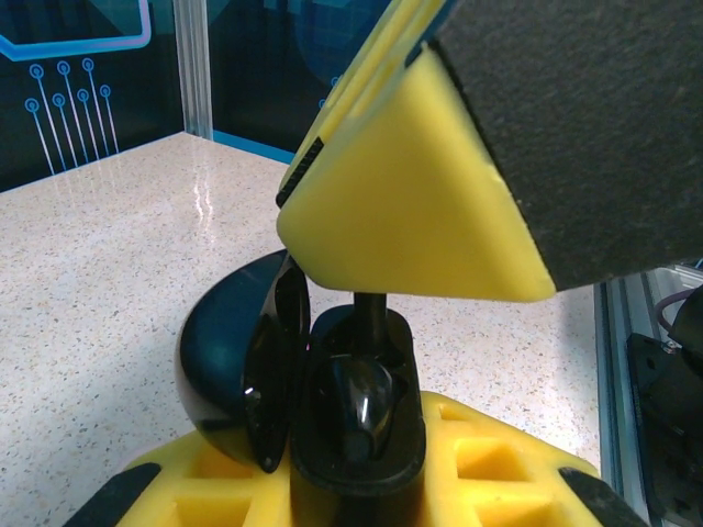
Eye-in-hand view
**What's the camera depth reading for the open charging case @ (354,456)?**
5.6 centimeters

**How far are the point at (632,423) and the open charging case @ (354,456) from each other?**
39.8 centimeters

**How far apart, point to point, are the point at (199,137) and the point at (35,273)?**
41.8 centimeters

**What's the 3D distance the point at (578,432) to the point at (167,393)?**
32.7 centimeters

**Guess how far the point at (2,317) is from the lens.**
36.6 centimeters

**In this image, is the point at (35,273) over 64 centimeters away from the camera? (yes/no)**
No

